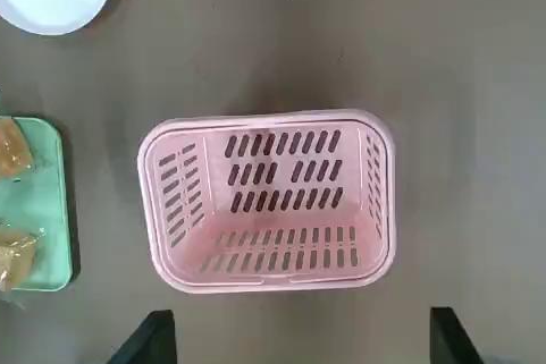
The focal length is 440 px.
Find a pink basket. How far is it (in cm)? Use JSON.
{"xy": [262, 203], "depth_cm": 63.3}
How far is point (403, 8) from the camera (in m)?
0.569
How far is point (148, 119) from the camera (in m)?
0.613
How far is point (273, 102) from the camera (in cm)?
60.2
